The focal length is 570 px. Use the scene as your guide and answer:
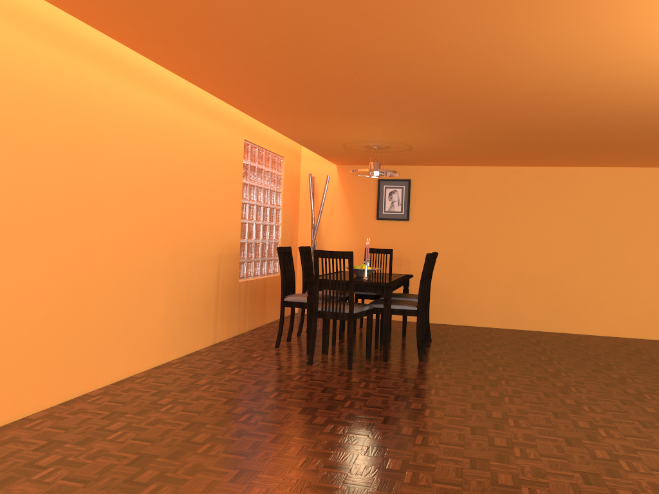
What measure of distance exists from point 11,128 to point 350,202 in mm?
4274

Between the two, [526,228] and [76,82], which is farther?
[526,228]

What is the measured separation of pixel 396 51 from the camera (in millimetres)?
2493

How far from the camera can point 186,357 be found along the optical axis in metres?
4.02

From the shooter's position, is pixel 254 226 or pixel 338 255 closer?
pixel 338 255

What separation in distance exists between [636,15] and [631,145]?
9.33 ft

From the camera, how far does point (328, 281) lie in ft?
13.8

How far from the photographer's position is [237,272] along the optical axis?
495 cm

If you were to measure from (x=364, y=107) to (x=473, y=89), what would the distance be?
770 millimetres

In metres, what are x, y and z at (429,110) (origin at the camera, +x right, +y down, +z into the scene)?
(0.63, -0.86, 3.59)

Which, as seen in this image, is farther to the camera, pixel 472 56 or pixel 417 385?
pixel 417 385

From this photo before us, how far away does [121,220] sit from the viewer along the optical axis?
330 centimetres

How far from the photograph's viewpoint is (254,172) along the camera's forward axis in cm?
527

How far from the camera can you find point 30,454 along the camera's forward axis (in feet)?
7.27

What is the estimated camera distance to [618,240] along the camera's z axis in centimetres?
576

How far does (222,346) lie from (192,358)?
50 cm

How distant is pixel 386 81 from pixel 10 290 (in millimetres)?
2059

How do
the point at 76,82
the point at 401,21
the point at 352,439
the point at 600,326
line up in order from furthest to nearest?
the point at 600,326
the point at 76,82
the point at 352,439
the point at 401,21

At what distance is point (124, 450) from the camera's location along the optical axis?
7.52 ft

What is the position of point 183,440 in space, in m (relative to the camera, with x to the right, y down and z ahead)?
(-0.62, 0.82, 2.42)

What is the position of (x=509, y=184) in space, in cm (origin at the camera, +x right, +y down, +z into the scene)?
(190, -65, 602)

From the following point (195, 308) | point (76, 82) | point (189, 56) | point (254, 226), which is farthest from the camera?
point (254, 226)

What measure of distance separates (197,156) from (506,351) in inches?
116
